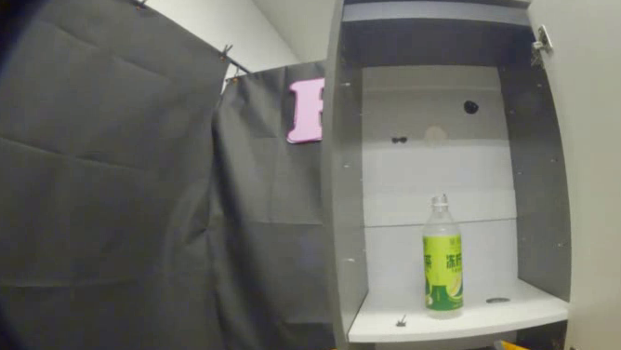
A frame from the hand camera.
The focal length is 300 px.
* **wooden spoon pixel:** No wooden spoon in view
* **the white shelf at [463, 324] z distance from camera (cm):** 33.8
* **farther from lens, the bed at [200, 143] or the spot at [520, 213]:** No bed in this image
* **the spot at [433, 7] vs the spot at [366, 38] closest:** spot at [433, 7]
